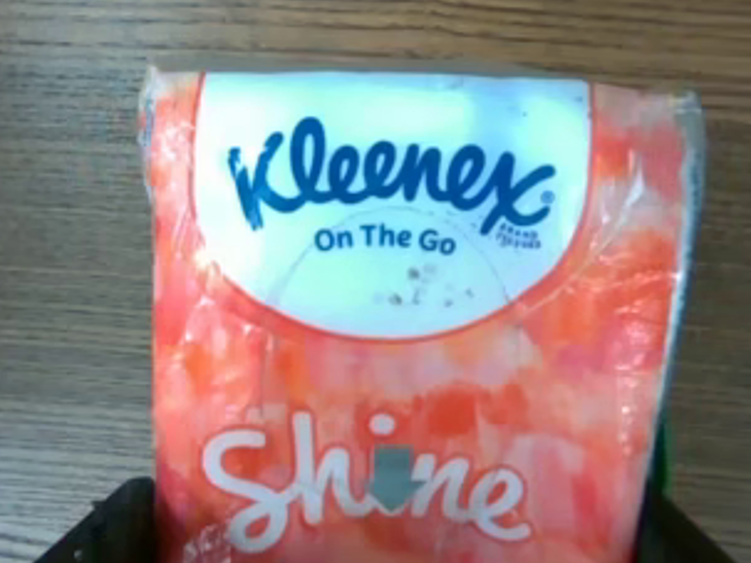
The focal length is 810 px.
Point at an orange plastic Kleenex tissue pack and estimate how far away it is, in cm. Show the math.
Pixel: (425, 224)
Edges: (154, 375), (665, 375)
Apparent size = 665 - 154 = 511 px
Physical size ~ 4.7 cm
Distance from the camera = focal length * physical size / apparent size = 810 * 4.7 / 511 = 7.5 cm
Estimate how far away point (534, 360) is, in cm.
7.1
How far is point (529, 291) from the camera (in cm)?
7.1
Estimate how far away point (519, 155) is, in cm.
7.0
